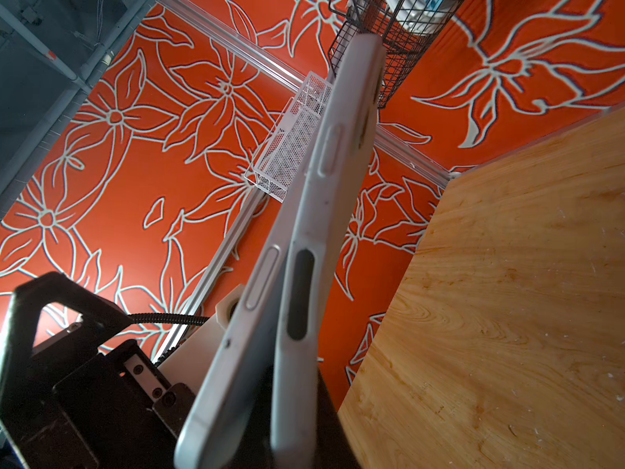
Relative to the camera, is point [542, 79] farther off than point [492, 172]?
No.
Relative to the camera, is point [468, 300] farther off than point [95, 222]?
No.
Relative to the camera, is point [22, 306] farther off than point [272, 93]?
No.
What is the Euclidean distance between point [163, 211] and point [542, 79]? No need to be exact.
0.80 metres.
Estimate depth: point [163, 211]. No need to be exact.
0.65 metres.
How far apart, point to point, are point [468, 300] and point [22, 306]? No need to be exact.
0.51 metres.
Between point [95, 222] and point [272, 93], how far is it? No need to be exact.
0.56 metres.
